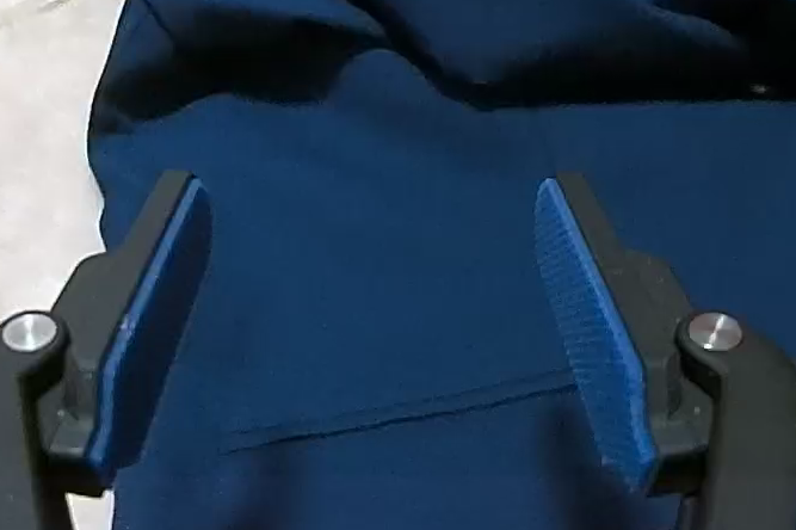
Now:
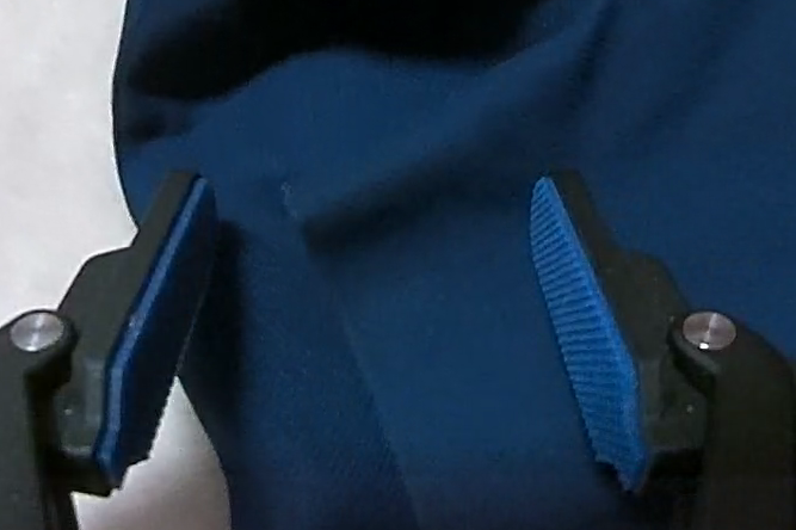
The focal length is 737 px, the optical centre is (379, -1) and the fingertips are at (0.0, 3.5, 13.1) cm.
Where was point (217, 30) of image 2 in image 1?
[166, 76]
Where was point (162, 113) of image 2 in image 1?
[118, 121]
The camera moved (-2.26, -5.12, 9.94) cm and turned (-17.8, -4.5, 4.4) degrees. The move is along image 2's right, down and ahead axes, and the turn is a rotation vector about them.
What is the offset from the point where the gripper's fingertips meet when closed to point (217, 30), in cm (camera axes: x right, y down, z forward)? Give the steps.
In image 1: (166, 76)
Lens distortion: small
Corrected for the turn = (166, 76) rotated by (17.8, 4.5, -4.4) degrees = (223, -141)
Shift in y = -141 - 30 = -171 px
Pixels from centre = -141 - (-1) = -140 px
Depth = (focal length * move down - pixels from centre * move ahead) / shift = (737 * (-5.12) - (-140) * 9.94) / (-171) = (-3773.44 - (-1391.6)) / (-171) = -2381.84 / (-171) = 13.9 cm
Right of the camera = (x - centre x) * depth / focal length = (217 - 379) * 13.9 / 737 = -3.1 cm
Down from the camera = (y - centre y) * depth / focal length = (30 - (-1)) * 13.9 / 737 = 0.6 cm
From the fingertips = (right, down, depth) - fingertips = (-3.1, 0.6, 13.9) - (0.0, 3.5, 13.1) = (-3.1, -2.9, 0.8) cm
If I closed now, would that point be between the fingertips? no
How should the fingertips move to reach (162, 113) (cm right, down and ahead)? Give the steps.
In image 1: (118, 121)
Lens distortion: small
Corrected for the turn = (118, 121) rotated by (17.8, 4.5, -4.4) degrees = (184, -93)
Shift in y = -93 - 113 = -206 px
Pixels from centre = -93 - (-1) = -92 px
Depth = (focal length * move down - pixels from centre * move ahead) / shift = (737 * (-5.12) - (-92) * 9.94) / (-206) = (-3773.44 - (-914.48)) / (-206) = -2858.96 / (-206) = 13.9 cm
Right of the camera = (x - centre x) * depth / focal length = (162 - 379) * 13.9 / 737 = -4.1 cm
Down from the camera = (y - centre y) * depth / focal length = (113 - (-1)) * 13.9 / 737 = 2.2 cm
From the fingertips = (right, down, depth) - fingertips = (-4.1, 2.2, 13.9) - (0.0, 3.5, 13.1) = (-4.1, -1.3, 0.8) cm
If I closed now, would that point be between the fingertips? maybe
